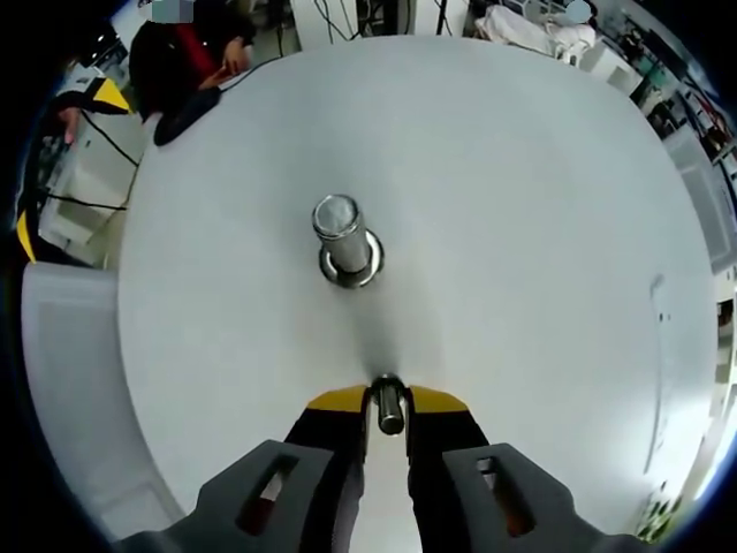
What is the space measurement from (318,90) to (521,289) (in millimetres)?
257

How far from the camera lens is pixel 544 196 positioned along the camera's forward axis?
0.158 m

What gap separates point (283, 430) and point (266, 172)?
0.189 metres

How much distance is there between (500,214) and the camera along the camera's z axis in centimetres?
15.4

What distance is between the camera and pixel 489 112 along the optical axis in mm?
178

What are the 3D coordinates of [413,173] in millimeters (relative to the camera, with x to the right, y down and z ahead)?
(26, -78, 162)

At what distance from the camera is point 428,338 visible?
0.139m

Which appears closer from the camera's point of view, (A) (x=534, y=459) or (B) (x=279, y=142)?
(A) (x=534, y=459)

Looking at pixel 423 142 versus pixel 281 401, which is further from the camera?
pixel 423 142

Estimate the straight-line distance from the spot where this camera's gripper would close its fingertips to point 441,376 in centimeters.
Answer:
3.6

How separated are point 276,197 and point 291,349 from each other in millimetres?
107

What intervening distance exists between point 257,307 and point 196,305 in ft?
0.189

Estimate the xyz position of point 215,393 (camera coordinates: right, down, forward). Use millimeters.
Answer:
(-115, 79, 133)

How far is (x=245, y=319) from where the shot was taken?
0.143 m

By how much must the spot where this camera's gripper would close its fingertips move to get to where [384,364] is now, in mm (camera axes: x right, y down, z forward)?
(0, -14, 11)

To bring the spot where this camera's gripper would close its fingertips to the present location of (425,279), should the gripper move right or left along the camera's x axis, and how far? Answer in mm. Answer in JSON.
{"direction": "right", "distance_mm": 25}

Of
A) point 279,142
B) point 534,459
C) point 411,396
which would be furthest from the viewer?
point 279,142

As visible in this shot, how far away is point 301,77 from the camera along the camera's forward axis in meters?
0.195

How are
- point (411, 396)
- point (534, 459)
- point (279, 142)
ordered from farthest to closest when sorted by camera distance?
point (279, 142) > point (534, 459) > point (411, 396)

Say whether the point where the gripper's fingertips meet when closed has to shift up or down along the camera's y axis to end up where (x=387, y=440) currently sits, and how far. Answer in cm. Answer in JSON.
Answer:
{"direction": "down", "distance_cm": 3.5}

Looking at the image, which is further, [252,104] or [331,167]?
[252,104]

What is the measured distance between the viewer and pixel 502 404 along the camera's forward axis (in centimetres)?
12.8

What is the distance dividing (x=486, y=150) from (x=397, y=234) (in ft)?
0.365

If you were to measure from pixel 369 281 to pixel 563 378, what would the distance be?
0.514 feet

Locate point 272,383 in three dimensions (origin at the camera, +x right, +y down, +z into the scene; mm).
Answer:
(-66, 64, 135)

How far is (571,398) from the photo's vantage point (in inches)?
4.94

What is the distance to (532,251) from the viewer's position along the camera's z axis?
0.148 m
